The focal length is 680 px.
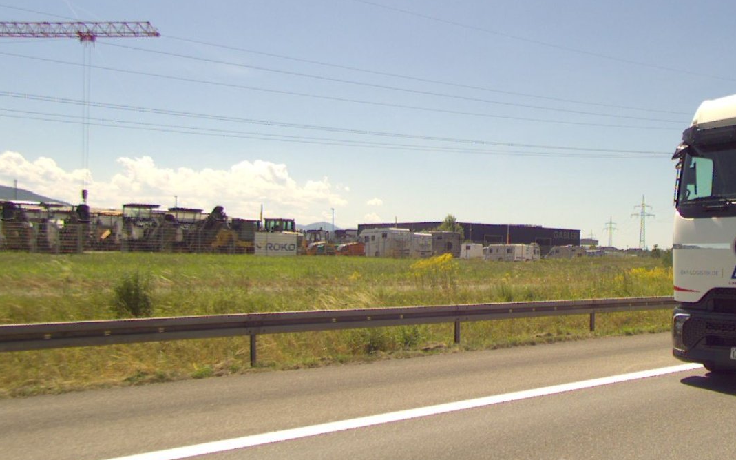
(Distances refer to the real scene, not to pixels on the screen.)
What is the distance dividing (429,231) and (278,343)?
55983 millimetres

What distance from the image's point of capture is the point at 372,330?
43.8ft

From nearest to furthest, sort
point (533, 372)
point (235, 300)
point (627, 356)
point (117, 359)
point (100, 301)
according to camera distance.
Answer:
point (533, 372) → point (627, 356) → point (117, 359) → point (100, 301) → point (235, 300)

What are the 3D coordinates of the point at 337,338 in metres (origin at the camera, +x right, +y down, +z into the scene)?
(-0.55, 2.00, 13.13)

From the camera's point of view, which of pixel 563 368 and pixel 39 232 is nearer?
pixel 563 368

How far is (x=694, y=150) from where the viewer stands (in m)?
8.46

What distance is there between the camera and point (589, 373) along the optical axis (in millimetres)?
8831

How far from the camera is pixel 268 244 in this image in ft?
172

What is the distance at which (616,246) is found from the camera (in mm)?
75821

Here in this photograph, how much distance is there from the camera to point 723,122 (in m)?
8.51

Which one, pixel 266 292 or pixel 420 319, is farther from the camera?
pixel 266 292

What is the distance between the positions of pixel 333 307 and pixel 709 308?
719cm

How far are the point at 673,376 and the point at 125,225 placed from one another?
51727mm

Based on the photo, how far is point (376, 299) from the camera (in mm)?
13574

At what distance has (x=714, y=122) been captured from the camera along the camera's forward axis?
863 centimetres

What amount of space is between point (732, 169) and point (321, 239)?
190 feet

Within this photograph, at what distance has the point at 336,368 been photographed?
977 centimetres

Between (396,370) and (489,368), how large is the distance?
129cm

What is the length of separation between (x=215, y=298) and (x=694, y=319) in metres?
9.02

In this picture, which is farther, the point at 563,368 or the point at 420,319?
the point at 420,319

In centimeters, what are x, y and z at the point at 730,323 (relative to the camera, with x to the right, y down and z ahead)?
(459, 114, 815)

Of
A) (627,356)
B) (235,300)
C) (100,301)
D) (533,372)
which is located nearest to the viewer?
(533,372)

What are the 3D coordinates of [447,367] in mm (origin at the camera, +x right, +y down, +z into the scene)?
(1143, 1882, 9599)
